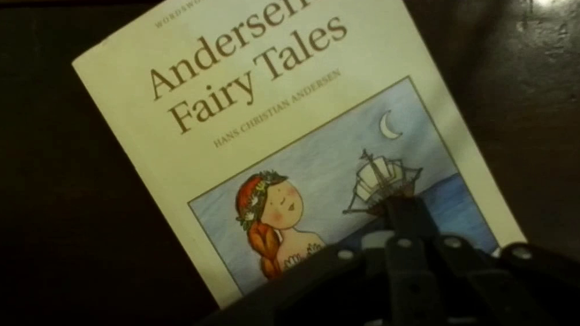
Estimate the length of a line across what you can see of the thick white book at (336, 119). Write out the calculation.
Physical size ≈ 13.6 cm
Opposite edges: (161, 210), (436, 69)
Apparent size = √((436 − 161)² + (210 − 69)²) = 309 px
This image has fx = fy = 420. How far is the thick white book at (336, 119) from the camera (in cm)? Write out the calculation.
Distance = focal length × physical size / apparent size = 420 × 13.6 / 309 = 18.5 cm
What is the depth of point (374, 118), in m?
0.181
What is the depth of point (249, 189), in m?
0.187
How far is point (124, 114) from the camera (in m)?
0.189
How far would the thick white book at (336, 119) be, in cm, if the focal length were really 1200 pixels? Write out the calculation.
Distance = focal length × physical size / apparent size = 1200 × 13.6 / 309 = 52.8 cm
